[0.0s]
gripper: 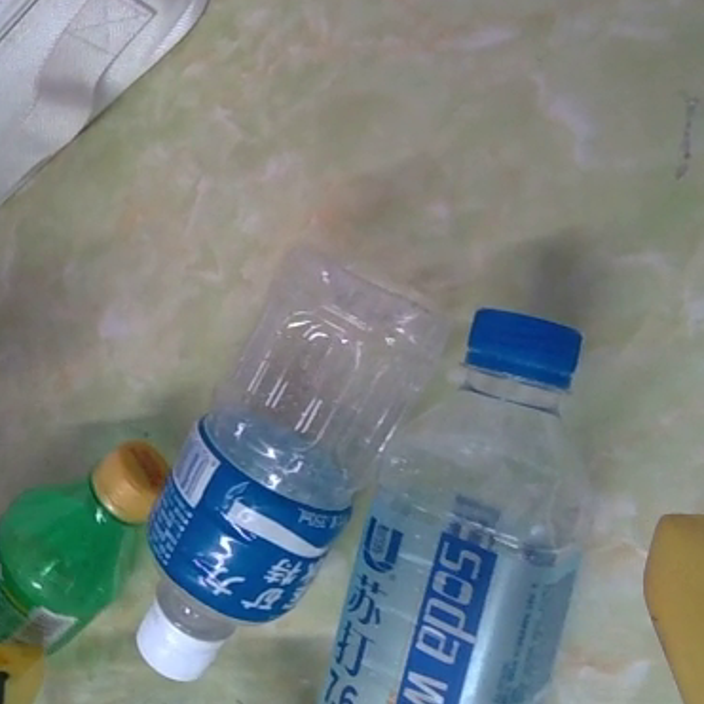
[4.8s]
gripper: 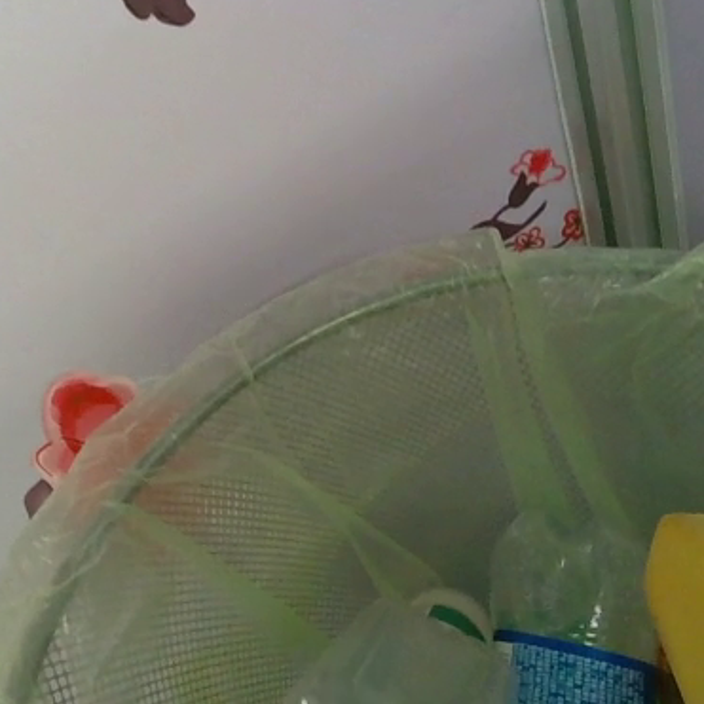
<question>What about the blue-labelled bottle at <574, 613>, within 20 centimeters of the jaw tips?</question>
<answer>No</answer>
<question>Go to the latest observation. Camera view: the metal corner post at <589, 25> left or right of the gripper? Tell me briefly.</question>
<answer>Right.</answer>
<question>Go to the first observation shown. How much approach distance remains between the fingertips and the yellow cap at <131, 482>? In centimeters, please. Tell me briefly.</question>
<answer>15.9 centimeters along the approach axis.</answer>
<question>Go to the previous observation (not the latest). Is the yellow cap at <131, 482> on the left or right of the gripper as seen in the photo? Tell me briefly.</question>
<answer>Hmm, left.</answer>
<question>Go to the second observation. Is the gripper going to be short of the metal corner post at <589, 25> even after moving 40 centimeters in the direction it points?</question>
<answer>No</answer>
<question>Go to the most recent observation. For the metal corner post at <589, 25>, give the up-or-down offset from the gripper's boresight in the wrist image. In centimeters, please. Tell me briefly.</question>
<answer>3.6 centimeters up.</answer>
